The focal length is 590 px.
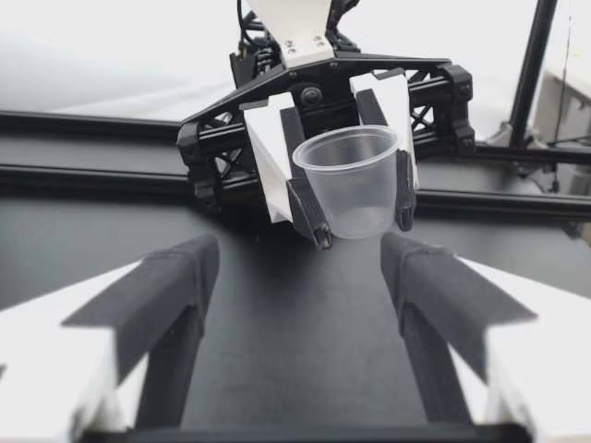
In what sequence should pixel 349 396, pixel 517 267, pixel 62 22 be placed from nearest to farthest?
pixel 349 396
pixel 517 267
pixel 62 22

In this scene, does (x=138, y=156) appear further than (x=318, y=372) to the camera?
Yes

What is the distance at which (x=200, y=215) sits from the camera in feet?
1.921

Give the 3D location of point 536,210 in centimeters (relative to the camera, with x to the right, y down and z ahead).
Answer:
(24.2, -0.8, 63.8)

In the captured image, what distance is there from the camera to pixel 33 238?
1.728ft

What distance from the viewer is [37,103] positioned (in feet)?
2.947

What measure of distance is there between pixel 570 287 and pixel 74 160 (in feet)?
1.799

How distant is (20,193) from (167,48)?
38.0 centimetres

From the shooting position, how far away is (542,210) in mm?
638

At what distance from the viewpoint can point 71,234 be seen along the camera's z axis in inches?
21.18

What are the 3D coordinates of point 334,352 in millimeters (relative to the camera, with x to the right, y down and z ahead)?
(15, 96, 421)

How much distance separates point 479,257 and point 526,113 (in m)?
0.303

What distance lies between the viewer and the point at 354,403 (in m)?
0.380

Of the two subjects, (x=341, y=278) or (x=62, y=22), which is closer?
(x=341, y=278)

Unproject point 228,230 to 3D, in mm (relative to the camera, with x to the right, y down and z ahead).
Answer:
(-81, 11, 564)

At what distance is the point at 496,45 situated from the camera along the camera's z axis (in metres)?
0.826

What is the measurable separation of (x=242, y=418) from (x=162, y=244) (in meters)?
0.218

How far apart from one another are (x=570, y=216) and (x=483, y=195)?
0.315 feet

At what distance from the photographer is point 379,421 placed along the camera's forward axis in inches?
14.54

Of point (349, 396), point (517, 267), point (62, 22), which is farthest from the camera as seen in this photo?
point (62, 22)

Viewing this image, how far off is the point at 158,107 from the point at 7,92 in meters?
0.221

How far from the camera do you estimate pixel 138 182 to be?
2.036 ft
